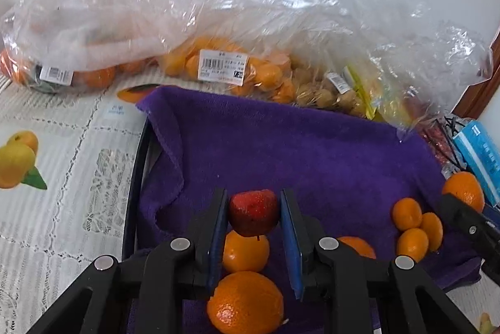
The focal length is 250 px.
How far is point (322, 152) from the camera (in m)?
0.266
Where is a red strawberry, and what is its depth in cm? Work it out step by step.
Location: (254, 211)
Edges: (254, 190), (254, 236)
Span in the image = 236 - 190 = 46 px
Actual span ≈ 2.1 cm
Depth = focal length * actual span / span in the image = 250 * 2.1 / 46 = 11.4 cm
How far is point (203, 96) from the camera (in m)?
0.225
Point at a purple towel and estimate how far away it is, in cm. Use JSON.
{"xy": [298, 146], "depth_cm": 26.2}
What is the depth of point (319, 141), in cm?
27.4
